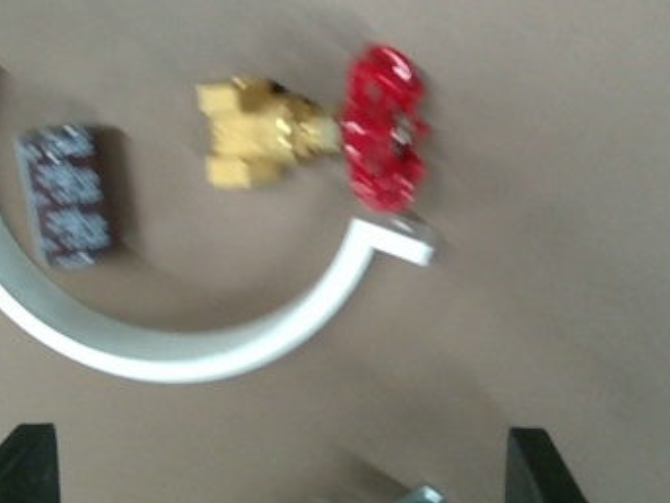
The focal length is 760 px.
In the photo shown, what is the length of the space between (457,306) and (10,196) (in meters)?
0.17

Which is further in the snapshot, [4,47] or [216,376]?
[216,376]

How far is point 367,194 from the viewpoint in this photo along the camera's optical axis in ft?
0.75

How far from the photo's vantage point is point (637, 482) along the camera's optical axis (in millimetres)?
292

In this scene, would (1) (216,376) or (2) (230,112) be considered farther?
(1) (216,376)

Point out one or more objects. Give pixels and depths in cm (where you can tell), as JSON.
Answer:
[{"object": "white half-ring", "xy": [149, 345]}, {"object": "brass valve", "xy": [306, 132], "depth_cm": 24.0}, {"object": "spare capacitor", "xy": [71, 194], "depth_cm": 25.6}]

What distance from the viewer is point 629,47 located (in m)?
0.24

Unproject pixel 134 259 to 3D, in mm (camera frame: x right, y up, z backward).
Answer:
(-76, -3, -290)

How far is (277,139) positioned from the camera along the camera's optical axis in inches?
9.50

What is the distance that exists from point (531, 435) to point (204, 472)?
0.647 feet

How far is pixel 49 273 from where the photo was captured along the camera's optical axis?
0.972ft

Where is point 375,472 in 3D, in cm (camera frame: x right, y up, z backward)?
(1.5, -8.5, -30.4)

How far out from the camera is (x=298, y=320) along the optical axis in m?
0.26

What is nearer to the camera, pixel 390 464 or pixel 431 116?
pixel 431 116

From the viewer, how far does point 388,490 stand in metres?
0.31

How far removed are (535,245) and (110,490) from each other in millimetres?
199

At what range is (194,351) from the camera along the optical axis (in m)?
0.28

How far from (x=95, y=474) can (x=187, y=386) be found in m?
0.06
